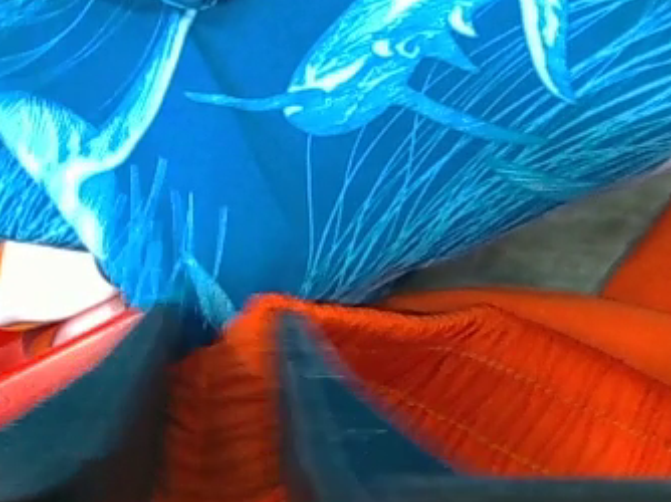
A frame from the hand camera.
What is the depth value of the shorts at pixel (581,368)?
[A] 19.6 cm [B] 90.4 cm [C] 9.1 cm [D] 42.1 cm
[A] 19.6 cm
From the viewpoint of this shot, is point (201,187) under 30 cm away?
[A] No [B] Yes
[B] Yes
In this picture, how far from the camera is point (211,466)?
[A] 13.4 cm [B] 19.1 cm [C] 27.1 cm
[A] 13.4 cm
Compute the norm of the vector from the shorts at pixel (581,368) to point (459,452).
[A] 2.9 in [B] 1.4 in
[B] 1.4 in
